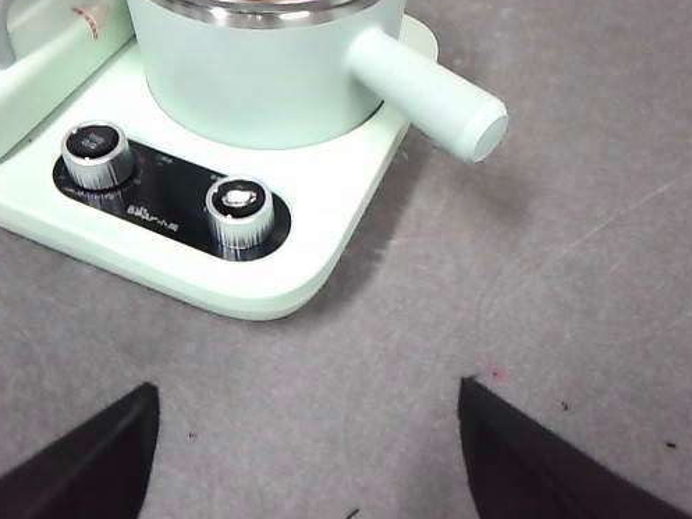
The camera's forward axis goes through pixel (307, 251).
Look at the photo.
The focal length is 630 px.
With the camera at the origin and axes x right, y down, z forward, what are the coordinates of the knob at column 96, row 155 in millimetres?

(-108, -49, 321)

